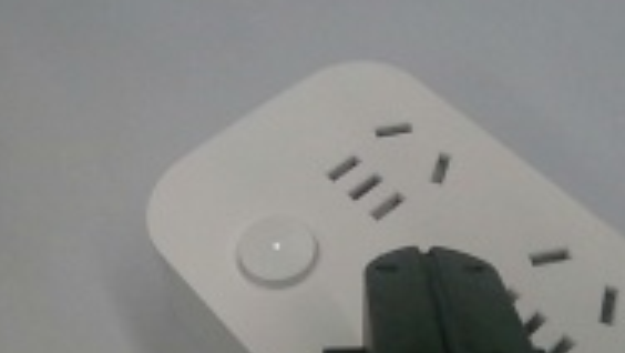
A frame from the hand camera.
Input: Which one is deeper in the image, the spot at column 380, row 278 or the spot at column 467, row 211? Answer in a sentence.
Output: Of the spot at column 467, row 211 and the spot at column 380, row 278, the one farther from the camera is the spot at column 467, row 211.
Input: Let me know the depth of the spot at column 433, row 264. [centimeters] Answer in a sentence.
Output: Seen from the camera, the spot at column 433, row 264 lies at a depth of 9cm.
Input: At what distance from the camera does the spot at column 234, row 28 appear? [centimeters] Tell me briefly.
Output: The spot at column 234, row 28 sits 22cm from the camera.
